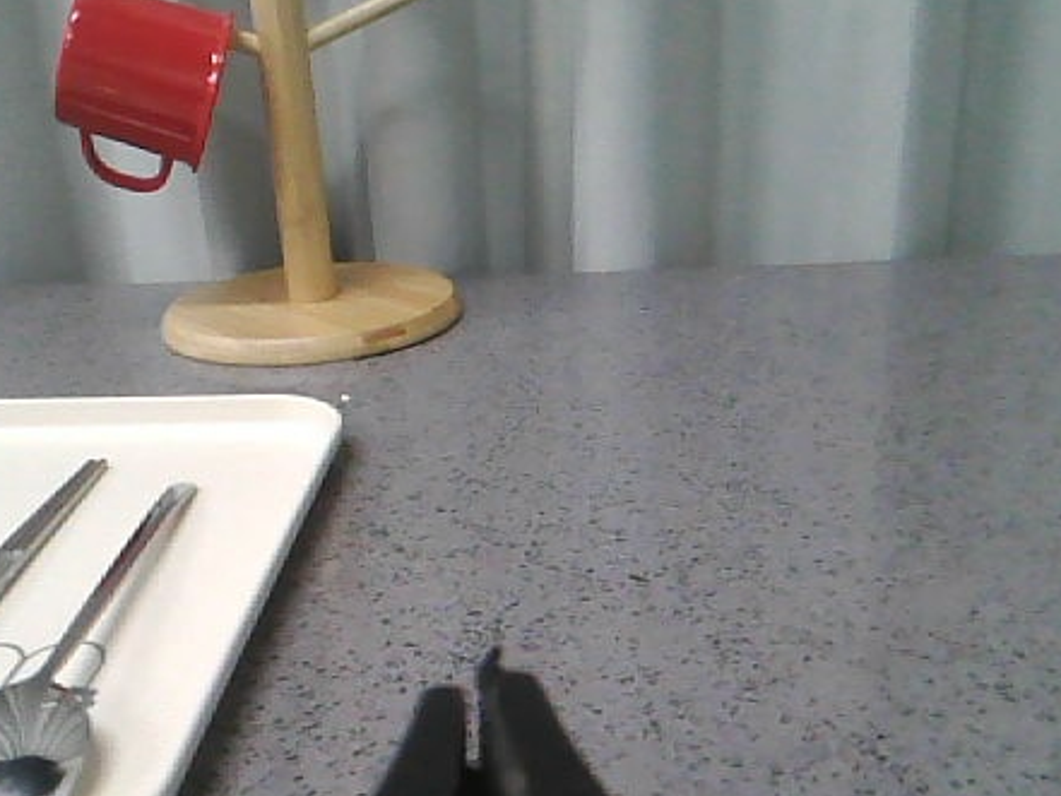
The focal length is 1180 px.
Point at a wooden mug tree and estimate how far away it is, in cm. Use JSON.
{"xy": [313, 309], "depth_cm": 58.0}
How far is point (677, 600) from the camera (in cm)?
33.1
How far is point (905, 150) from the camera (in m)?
0.621
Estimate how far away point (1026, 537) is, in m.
0.354
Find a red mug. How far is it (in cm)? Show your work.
Position in the image: (143, 61)
Edge pixels: (57, 70), (213, 110)
Size in pixels = sqrt((213 - 57)^2 + (110 - 70)^2) = 161 px
True size ≈ 6.7 cm
Depth = focal length * true size / size in pixels = 1180 * 6.7 / 161 = 49.1 cm
